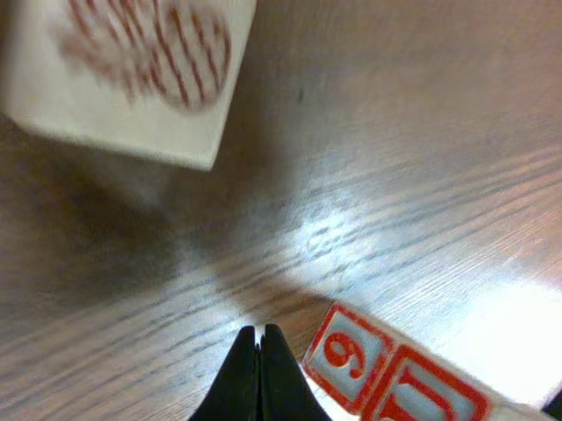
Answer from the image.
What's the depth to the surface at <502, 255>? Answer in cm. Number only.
24.1

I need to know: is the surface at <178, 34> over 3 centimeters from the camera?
yes

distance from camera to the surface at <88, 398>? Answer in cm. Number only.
9.9

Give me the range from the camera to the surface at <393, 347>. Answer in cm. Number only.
12.8

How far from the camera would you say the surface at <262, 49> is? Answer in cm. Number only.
10.2

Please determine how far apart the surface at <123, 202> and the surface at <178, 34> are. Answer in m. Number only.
0.047

